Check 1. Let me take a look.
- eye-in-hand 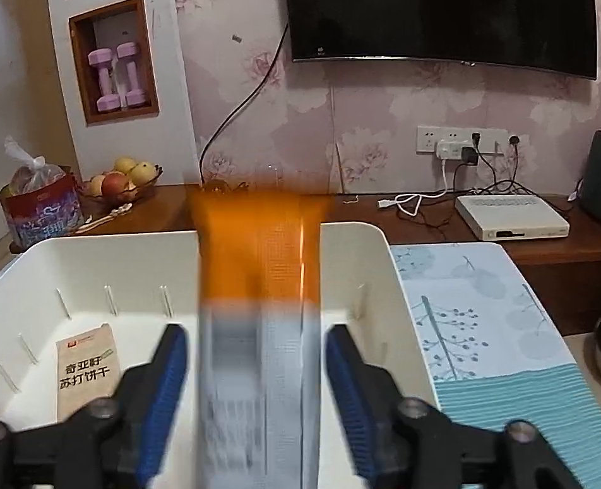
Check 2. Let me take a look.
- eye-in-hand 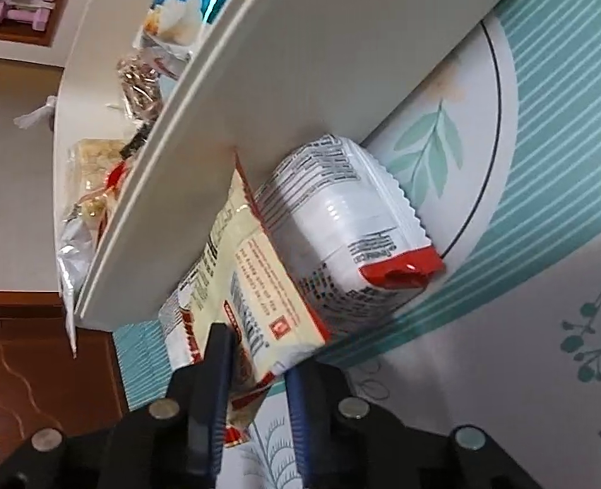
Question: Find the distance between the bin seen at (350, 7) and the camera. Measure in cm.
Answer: 8.9

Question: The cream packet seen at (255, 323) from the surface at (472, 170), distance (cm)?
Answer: 8.9

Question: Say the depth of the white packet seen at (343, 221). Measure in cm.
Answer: 11.8

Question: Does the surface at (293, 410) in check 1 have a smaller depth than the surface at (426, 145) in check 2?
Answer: yes

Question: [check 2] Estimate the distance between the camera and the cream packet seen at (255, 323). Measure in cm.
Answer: 10.8

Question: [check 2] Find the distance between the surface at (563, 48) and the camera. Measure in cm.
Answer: 9.5

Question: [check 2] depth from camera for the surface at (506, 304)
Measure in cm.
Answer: 11.4

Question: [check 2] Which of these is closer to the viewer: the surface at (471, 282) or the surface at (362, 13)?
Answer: surface at (362, 13)

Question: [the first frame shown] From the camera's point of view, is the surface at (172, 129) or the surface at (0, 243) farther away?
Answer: surface at (0, 243)

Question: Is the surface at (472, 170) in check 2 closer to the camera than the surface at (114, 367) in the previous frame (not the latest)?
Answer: yes

